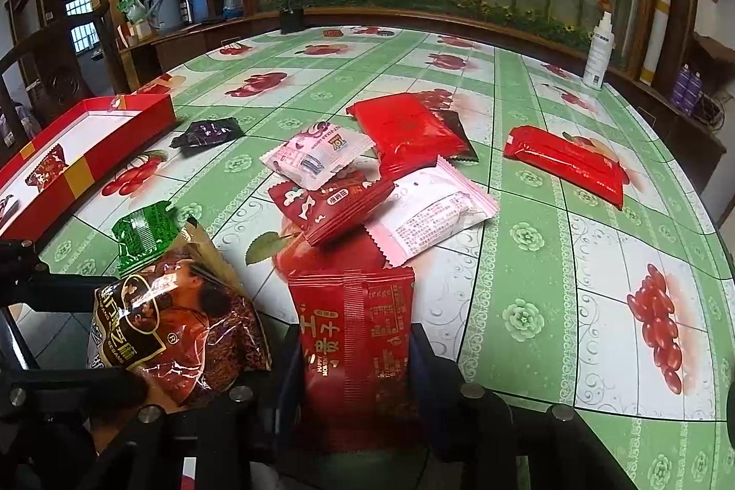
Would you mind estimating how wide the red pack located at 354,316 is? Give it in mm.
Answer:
roughly 34 mm
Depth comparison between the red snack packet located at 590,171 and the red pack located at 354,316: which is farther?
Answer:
The red snack packet is deeper.
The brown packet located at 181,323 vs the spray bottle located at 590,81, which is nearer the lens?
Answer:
Looks like the brown packet.
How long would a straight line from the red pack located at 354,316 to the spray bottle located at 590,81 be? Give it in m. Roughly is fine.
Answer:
About 0.67 m, straight-line.
